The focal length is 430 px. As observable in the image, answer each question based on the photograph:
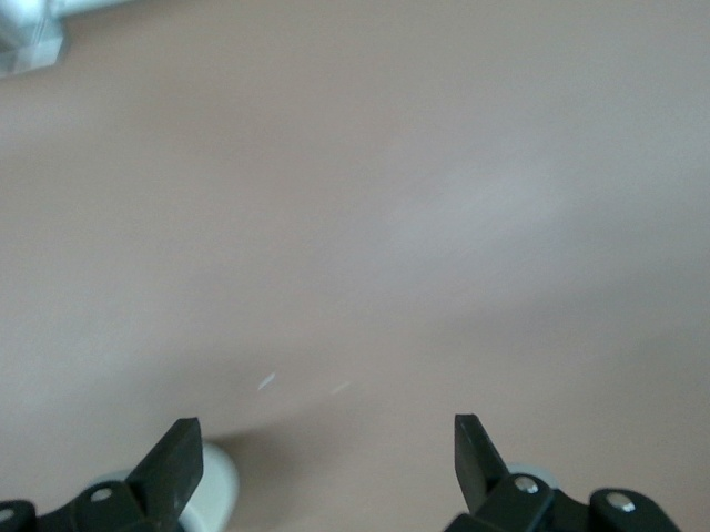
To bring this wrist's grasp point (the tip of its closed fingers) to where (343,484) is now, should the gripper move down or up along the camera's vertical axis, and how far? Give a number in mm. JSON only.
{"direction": "down", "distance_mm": 129}

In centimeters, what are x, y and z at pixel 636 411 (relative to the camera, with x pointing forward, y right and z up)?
(38.7, 25.3, -13.1)

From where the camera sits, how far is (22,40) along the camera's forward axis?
367 mm

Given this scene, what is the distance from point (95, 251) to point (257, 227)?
0.463 feet

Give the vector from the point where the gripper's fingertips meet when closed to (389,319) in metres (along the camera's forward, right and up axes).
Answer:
(0.218, 0.039, 0.013)

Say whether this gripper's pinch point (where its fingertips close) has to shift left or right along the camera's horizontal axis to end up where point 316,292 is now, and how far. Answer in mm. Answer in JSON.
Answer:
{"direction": "left", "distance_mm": 26}

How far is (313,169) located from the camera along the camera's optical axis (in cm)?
38.7

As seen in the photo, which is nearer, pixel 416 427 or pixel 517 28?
pixel 416 427

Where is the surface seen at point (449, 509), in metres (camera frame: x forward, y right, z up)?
(0.374, 0.081, -0.212)

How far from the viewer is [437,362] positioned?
382 mm

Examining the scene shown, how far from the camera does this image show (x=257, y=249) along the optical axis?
14.98 inches

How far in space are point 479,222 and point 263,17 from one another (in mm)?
274

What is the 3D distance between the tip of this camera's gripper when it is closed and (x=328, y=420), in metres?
0.224

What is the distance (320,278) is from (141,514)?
0.293 m

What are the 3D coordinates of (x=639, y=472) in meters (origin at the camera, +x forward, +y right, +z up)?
(0.383, 0.254, -0.185)

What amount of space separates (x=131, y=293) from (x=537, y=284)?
36.1cm

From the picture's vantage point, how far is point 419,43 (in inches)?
15.66

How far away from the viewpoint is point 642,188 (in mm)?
399

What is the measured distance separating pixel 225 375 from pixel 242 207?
148 mm

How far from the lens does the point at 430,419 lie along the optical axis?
0.379 meters

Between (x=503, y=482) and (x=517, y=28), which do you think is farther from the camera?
(x=517, y=28)

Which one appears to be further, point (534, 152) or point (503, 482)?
point (534, 152)

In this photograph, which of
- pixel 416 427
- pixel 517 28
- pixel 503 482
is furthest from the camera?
pixel 517 28

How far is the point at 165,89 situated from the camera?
384mm

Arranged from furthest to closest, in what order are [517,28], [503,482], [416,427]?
1. [517,28]
2. [416,427]
3. [503,482]

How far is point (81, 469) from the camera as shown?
359 mm

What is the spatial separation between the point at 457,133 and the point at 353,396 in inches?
10.08
